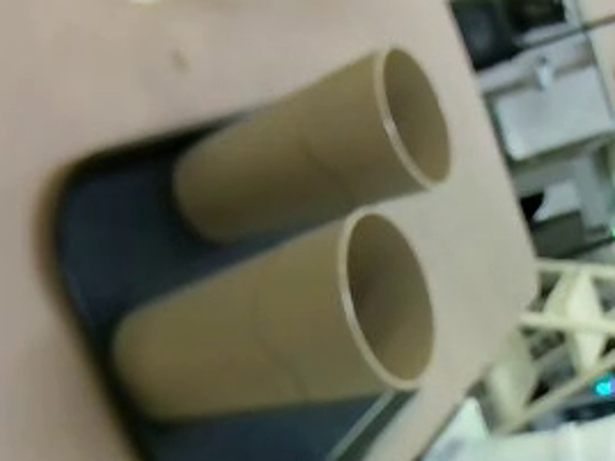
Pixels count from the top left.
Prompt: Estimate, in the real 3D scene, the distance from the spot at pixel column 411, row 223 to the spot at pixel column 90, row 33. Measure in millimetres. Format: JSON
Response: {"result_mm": 394}

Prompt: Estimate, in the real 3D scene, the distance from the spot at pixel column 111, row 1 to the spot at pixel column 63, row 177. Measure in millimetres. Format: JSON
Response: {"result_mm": 137}

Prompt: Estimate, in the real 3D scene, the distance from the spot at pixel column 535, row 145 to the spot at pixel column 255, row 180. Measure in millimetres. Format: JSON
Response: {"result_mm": 2393}

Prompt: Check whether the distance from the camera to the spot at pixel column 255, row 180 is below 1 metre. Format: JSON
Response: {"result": true}

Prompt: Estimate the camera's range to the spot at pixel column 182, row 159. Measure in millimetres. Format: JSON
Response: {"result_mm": 536}

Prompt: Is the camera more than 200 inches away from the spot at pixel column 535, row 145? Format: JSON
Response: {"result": false}

